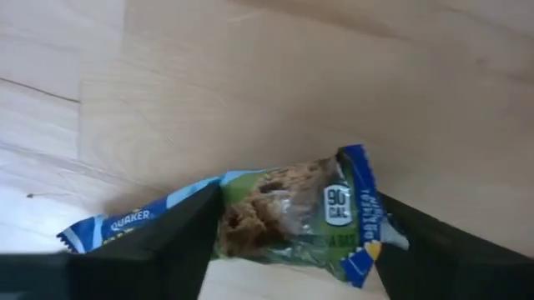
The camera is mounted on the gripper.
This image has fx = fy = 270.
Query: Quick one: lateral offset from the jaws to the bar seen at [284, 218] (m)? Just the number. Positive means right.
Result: -0.005
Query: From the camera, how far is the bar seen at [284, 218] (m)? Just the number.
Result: 0.079
